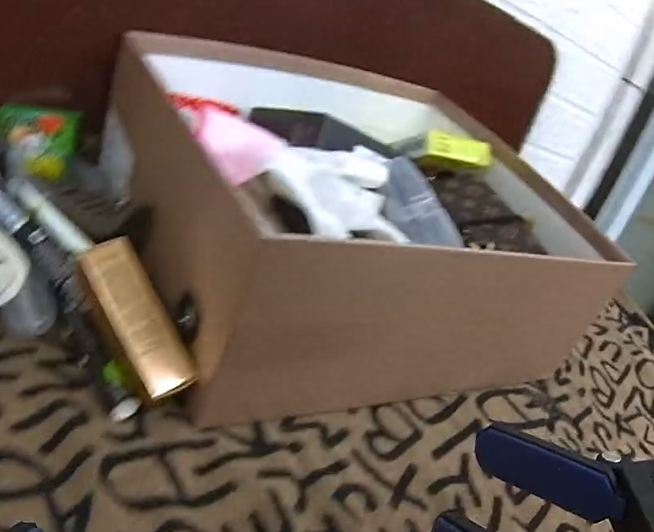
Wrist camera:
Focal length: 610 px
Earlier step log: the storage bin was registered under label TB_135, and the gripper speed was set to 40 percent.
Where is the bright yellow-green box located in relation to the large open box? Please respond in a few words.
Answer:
Inside the large open box
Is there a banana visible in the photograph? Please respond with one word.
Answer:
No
I'm trying to figure out how much farther back the yellow-green box at <456, 150> is than the green packet at <40, 140>. Any idea? [m]
Answer:
0.089
Tell me the distance from the viewpoint to the gold box at <137, 318>. [m]
Answer:
0.278
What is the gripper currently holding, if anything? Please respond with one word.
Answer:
Nothing
Measure how far the green packet at <40, 140> and the cardboard box at <380, 334> are from each other. [m]
Answer:
0.278
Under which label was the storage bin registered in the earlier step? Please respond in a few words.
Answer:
TB_135
Quick one: depth of the cardboard box at <380, 334>? [m]
Answer:
0.304
